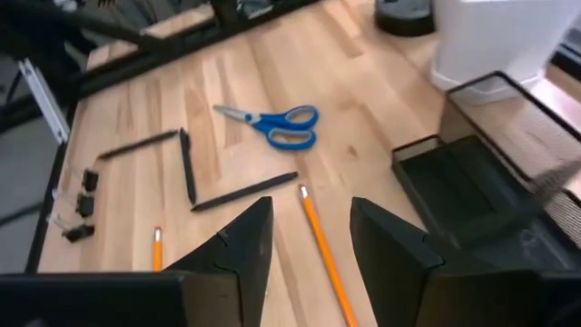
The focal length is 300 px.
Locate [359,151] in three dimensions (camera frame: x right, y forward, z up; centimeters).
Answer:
(8.8, 37.1, 1.2)

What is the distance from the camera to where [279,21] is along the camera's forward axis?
1.911ft

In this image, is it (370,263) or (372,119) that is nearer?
(370,263)

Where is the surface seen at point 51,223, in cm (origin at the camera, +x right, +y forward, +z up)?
(-35.1, 43.1, -9.3)

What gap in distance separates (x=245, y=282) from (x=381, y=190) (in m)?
0.297

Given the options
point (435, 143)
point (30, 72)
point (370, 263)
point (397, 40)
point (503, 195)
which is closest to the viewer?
point (370, 263)

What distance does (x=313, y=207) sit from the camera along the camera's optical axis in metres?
0.344

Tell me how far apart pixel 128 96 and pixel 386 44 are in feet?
1.574

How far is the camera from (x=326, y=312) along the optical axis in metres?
0.280

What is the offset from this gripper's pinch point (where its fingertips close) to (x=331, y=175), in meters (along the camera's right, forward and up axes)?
(0.042, 0.252, 0.001)

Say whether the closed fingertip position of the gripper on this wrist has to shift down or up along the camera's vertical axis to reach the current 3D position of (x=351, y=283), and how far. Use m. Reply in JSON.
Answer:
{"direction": "down", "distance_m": 0.102}

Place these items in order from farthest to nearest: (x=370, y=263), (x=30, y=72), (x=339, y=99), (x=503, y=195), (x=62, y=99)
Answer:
(x=62, y=99) > (x=30, y=72) > (x=339, y=99) > (x=503, y=195) > (x=370, y=263)

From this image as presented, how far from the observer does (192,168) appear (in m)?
0.424

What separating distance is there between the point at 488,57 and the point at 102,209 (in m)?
0.526

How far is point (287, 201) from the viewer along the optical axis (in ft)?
1.172

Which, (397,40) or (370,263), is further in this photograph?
(397,40)

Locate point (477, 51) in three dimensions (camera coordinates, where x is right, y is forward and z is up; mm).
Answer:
(201, 311, 117)

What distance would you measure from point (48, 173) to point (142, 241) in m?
0.270

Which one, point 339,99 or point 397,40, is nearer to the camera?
point 339,99

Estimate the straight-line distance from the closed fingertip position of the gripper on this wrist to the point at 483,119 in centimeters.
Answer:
22.4

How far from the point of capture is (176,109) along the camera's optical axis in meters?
0.510

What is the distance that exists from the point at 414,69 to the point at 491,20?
5.88 inches

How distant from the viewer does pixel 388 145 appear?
36.5 centimetres

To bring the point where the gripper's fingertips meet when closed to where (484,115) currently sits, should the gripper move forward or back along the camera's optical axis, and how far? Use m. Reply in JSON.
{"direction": "forward", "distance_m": 0.146}

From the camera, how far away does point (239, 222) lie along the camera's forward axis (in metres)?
0.083

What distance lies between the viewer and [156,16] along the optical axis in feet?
5.037
